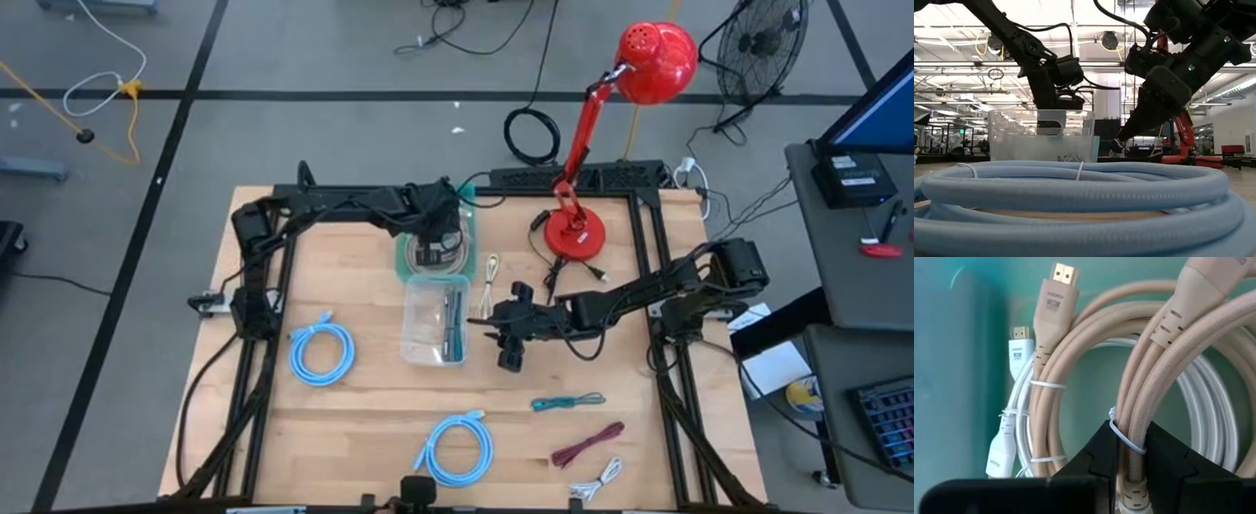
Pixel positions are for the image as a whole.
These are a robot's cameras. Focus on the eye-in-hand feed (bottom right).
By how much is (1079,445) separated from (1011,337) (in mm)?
90

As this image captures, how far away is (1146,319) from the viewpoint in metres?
0.110

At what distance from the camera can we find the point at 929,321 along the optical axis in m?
0.139

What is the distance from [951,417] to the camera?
0.154m

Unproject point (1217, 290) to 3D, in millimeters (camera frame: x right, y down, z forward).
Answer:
(44, -31, 73)

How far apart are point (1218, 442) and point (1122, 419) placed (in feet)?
0.183

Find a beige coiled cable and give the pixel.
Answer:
(1161, 386)

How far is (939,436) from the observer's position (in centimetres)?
14.9

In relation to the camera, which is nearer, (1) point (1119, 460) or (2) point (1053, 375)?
(1) point (1119, 460)

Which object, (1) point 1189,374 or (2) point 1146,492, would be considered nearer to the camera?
(2) point 1146,492

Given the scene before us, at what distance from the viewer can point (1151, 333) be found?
0.084 m

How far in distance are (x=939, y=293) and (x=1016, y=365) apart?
2.24 inches

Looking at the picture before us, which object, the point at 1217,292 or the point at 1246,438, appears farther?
the point at 1246,438

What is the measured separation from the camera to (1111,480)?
0.062 meters

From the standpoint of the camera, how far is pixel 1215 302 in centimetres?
7.4

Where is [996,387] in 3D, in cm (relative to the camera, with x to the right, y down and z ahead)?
(-6.5, 0.1, 17.6)

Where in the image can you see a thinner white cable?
(1022, 393)

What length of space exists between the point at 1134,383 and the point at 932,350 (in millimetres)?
123

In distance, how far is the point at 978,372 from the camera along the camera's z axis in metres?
0.166
